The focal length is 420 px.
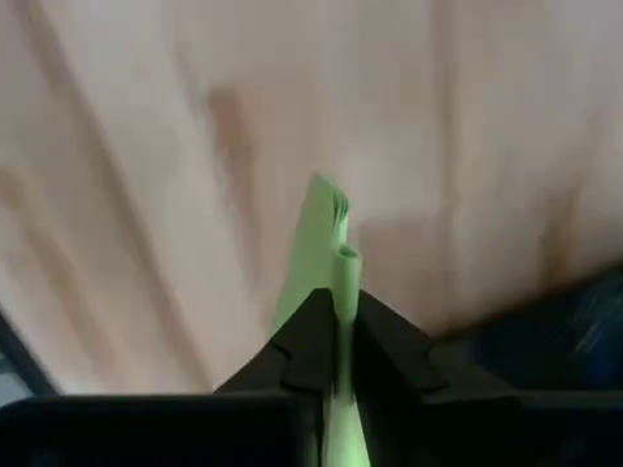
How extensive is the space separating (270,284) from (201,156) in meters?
0.07

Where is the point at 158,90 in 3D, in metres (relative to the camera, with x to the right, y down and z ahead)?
(-0.055, -0.052, 0.152)

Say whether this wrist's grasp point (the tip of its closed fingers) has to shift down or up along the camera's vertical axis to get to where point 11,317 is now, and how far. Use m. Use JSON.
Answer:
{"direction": "down", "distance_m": 0.025}

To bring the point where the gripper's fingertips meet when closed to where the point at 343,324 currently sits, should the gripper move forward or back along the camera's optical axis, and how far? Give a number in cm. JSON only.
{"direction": "back", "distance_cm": 1.7}

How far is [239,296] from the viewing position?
0.20m

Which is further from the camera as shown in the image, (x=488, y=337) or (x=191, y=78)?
(x=488, y=337)

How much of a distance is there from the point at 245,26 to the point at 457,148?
8.6 centimetres

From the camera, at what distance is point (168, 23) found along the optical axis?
0.14 meters

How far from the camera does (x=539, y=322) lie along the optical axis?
7.42 inches

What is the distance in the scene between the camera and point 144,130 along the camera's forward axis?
160 millimetres

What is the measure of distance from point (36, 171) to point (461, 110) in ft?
0.55

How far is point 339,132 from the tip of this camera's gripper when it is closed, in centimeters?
7.2

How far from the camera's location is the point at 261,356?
0.230 feet

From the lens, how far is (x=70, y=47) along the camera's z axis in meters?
0.15

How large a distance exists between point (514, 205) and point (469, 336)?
0.07 meters

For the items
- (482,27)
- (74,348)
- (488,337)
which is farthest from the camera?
(74,348)

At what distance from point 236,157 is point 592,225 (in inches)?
5.57

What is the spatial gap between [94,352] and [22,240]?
0.07 m

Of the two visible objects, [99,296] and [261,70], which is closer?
[261,70]

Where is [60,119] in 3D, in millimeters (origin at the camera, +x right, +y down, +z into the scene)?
(-97, -44, 160)

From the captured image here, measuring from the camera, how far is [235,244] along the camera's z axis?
0.18 meters

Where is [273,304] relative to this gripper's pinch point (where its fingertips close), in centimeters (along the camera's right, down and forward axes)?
(-2.7, 1.4, 8.8)

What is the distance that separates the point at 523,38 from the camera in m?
0.14

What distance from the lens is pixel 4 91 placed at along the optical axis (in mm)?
156

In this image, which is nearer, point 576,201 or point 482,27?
point 482,27

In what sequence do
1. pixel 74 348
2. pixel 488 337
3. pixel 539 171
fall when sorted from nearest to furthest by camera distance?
1. pixel 539 171
2. pixel 488 337
3. pixel 74 348

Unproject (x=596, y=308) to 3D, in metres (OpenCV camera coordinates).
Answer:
(0.121, 0.032, 0.181)
